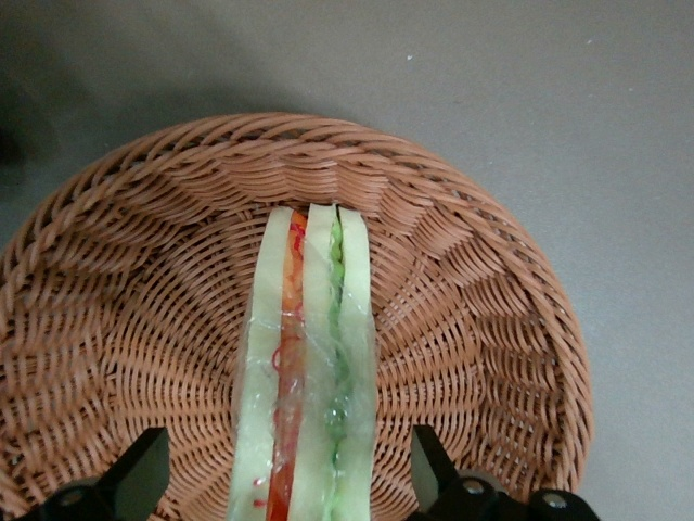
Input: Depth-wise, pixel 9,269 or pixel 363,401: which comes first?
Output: pixel 363,401
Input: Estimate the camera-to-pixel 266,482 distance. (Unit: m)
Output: 0.129
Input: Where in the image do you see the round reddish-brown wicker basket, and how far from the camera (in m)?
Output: 130,272, 0.223 metres
